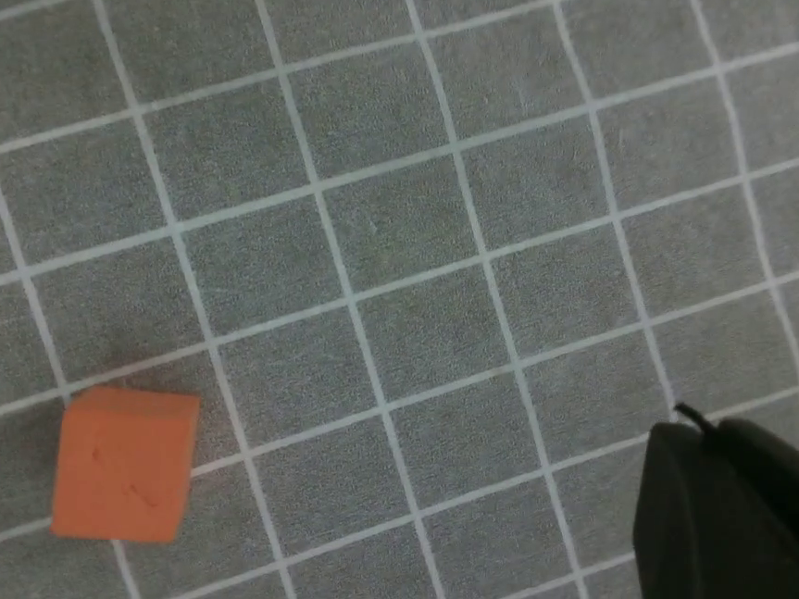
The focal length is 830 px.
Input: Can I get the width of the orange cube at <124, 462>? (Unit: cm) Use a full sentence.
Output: To grasp the orange cube at <124, 462>, the gripper must open about 3.8 cm.
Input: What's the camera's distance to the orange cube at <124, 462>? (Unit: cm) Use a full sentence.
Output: Measured from the camera, the orange cube at <124, 462> is 23.8 cm away.
